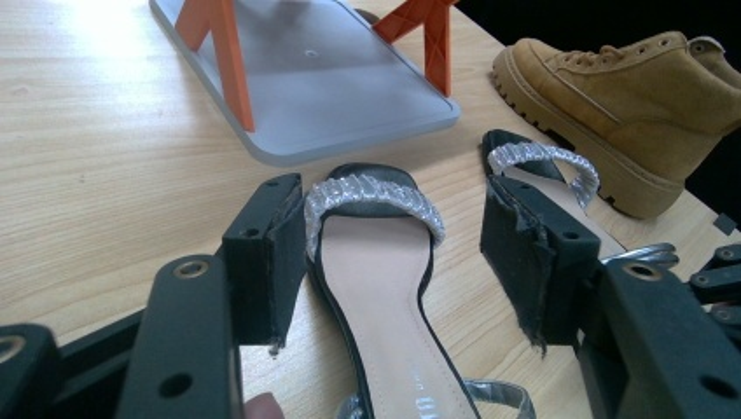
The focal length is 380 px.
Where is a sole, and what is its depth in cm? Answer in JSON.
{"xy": [637, 191], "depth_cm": 38.6}
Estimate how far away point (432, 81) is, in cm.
42.9
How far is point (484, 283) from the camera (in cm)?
27.7
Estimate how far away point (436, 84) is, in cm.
42.6
